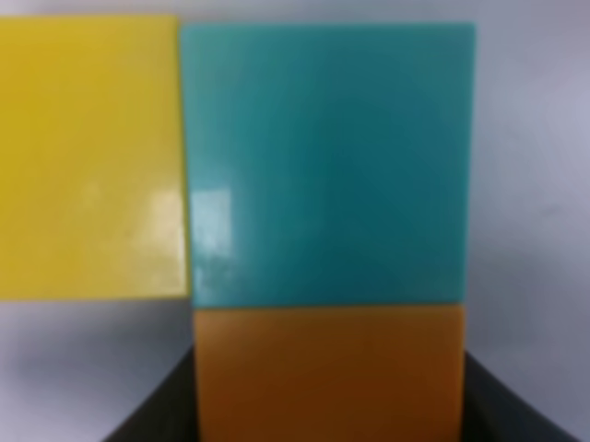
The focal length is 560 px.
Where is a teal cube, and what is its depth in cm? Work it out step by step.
Location: (327, 161)
Endpoints: (186, 165), (467, 165)
Span in the image = 467 - 186 = 281 px
Real span ≈ 4.4 cm
Depth = focal length × real span / span in the image = 560 × 4.4 / 281 = 8.8 cm
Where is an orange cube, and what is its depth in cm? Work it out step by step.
Location: (327, 368)
Endpoints: (196, 372), (463, 372)
Span in the image = 463 - 196 = 267 px
Real span ≈ 4.5 cm
Depth = focal length × real span / span in the image = 560 × 4.5 / 267 = 9.4 cm
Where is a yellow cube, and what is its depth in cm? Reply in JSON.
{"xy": [88, 157], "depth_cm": 8.9}
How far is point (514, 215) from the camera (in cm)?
12.0
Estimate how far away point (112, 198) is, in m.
0.089
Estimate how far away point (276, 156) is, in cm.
8.8
